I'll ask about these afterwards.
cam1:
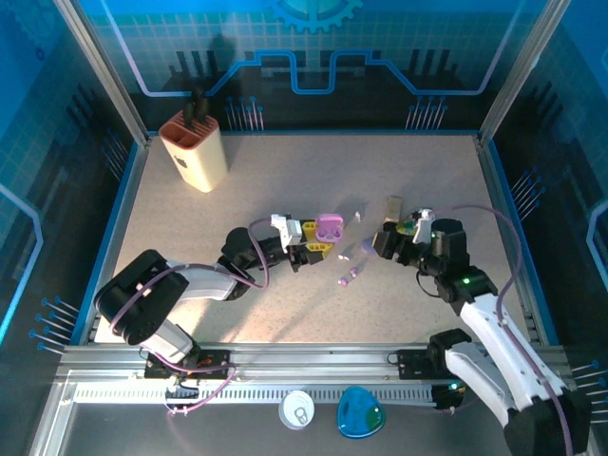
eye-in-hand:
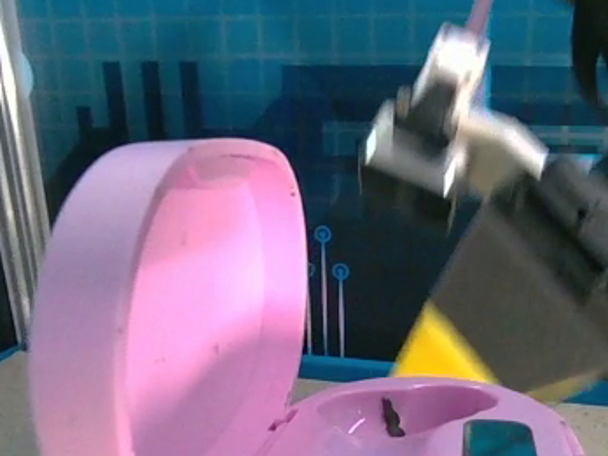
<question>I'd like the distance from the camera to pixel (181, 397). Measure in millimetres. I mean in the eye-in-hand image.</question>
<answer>80</answer>
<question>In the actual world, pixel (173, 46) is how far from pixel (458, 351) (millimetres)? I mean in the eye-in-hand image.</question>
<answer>606</answer>
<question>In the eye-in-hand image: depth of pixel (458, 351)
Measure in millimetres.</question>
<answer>179</answer>
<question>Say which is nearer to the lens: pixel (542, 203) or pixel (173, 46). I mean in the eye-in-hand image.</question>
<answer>pixel (542, 203)</answer>
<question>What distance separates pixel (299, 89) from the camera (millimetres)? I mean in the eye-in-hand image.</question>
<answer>686</answer>
